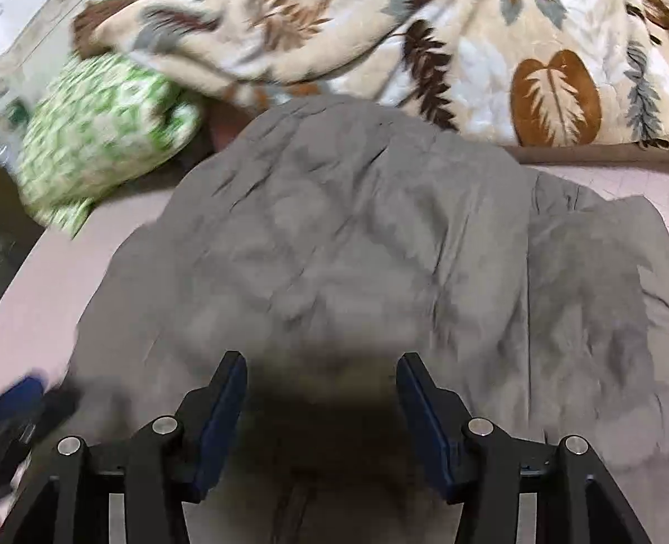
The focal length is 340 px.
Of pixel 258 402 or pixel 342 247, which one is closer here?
pixel 258 402

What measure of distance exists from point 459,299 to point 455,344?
0.071 feet

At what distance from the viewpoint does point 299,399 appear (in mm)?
142

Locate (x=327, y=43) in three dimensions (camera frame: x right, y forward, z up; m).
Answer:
(-0.005, 0.325, 0.257)

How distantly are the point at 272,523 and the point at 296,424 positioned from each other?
0.064 meters

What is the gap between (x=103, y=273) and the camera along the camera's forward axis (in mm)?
392

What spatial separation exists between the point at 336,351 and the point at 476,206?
106 mm

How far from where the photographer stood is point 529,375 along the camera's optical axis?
0.131m

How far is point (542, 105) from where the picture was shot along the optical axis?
0.930 feet

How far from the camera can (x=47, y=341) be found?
329 millimetres

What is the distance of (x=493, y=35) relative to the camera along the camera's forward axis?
27.6 centimetres

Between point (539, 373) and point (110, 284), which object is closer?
point (539, 373)

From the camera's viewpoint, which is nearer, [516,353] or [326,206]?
[516,353]

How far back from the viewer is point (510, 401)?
129mm

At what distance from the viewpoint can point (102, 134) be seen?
353mm

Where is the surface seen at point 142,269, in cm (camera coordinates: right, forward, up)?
(-15.2, 24.3, 0.1)

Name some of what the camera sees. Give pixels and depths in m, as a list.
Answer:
- leaf-patterned fleece blanket (493, 42): 0.279 m

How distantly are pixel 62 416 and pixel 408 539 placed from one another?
181 millimetres
